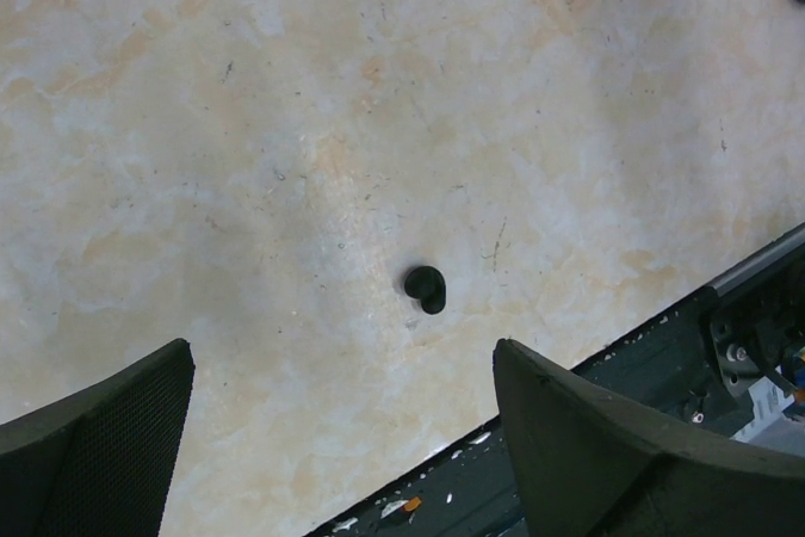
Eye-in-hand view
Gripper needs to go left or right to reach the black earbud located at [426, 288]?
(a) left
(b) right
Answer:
(b) right
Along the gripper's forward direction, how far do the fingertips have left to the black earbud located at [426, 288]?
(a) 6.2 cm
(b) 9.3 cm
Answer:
(b) 9.3 cm
